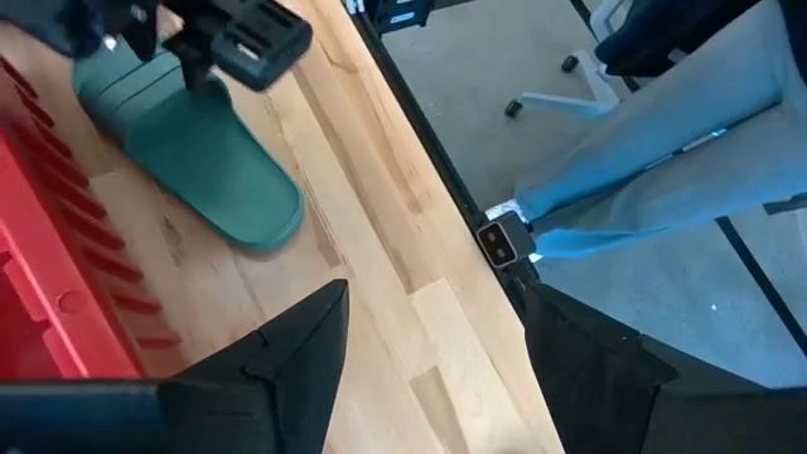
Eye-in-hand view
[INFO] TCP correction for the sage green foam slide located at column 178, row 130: Left: 21.3 cm, up: 1.6 cm
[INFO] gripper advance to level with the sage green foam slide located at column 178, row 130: 27.0 cm
